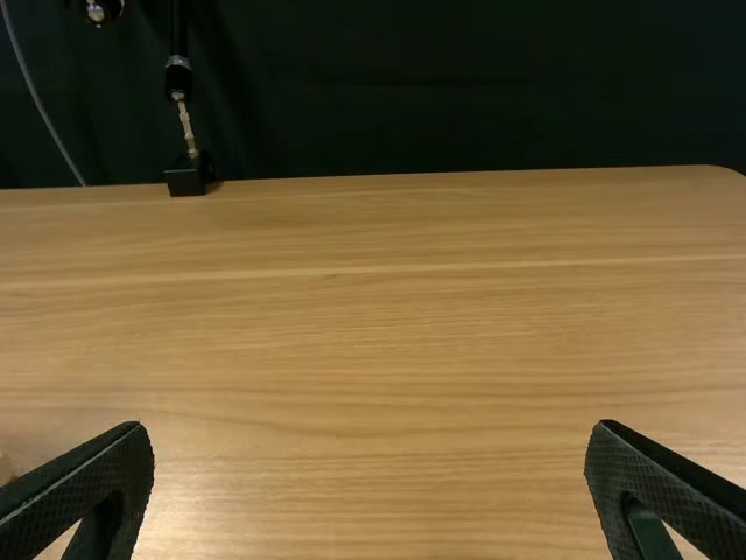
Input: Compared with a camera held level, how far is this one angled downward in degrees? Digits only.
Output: 34
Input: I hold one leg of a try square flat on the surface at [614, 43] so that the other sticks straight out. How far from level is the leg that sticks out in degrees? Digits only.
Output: 1
